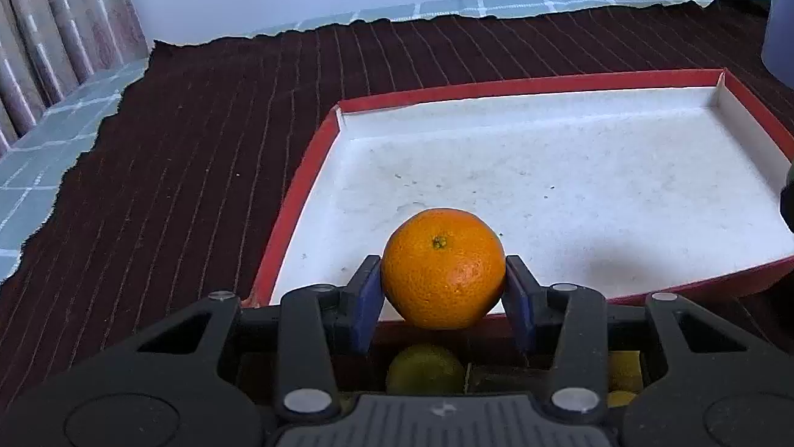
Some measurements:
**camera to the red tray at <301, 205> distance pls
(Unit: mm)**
262 mm

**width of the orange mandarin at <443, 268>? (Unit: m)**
0.037 m

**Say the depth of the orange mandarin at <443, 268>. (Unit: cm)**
12.7 cm

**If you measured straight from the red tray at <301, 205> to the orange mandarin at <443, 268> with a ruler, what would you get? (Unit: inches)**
6.3 in

